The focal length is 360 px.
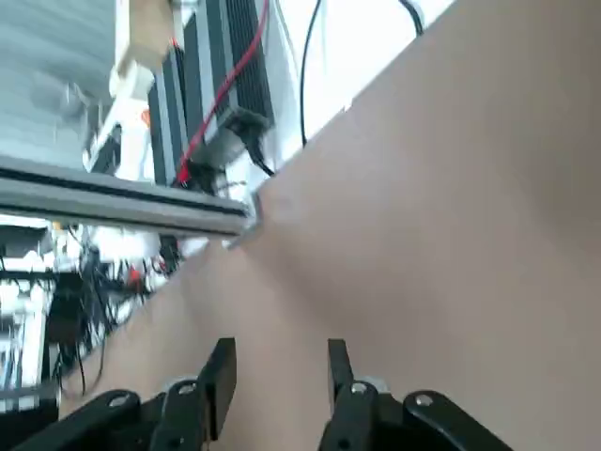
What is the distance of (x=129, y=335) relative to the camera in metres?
0.74

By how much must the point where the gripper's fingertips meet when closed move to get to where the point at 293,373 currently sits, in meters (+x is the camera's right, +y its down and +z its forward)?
(0.000, 0.090, 0.203)

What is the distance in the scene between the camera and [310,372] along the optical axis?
0.34 meters

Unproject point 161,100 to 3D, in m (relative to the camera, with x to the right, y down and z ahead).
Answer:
(-0.233, -0.211, 0.600)

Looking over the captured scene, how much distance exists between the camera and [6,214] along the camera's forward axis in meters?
0.30

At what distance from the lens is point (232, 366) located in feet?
0.47

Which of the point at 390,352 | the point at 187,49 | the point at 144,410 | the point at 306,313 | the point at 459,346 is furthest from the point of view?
the point at 187,49

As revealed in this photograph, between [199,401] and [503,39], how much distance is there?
0.919 ft

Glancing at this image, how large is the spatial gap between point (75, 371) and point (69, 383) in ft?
0.28

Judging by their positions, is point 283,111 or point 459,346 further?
point 283,111

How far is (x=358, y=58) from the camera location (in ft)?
1.14

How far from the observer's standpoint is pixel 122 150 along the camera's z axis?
90.1 centimetres

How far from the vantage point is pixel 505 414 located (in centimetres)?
21.6

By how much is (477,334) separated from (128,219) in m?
0.32

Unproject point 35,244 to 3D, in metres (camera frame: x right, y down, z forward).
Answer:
(-0.698, 0.046, 0.945)

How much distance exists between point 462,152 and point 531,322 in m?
0.12

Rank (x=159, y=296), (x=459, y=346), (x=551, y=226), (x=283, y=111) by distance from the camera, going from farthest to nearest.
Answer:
1. (x=159, y=296)
2. (x=283, y=111)
3. (x=459, y=346)
4. (x=551, y=226)

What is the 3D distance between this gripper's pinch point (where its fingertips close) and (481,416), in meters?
0.15

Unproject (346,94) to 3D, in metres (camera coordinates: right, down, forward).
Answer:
(0.044, -0.129, 0.353)

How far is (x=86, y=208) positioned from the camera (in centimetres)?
32.6

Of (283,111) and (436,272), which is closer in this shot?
(436,272)

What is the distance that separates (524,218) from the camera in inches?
8.71

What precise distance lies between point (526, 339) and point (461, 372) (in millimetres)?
47

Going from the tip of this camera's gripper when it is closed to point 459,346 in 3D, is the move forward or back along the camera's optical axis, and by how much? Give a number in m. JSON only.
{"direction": "forward", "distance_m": 0.085}

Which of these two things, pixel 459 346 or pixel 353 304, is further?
pixel 353 304

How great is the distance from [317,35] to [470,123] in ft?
0.73

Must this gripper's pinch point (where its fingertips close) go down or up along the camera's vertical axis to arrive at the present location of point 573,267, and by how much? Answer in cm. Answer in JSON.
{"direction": "up", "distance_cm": 3.2}
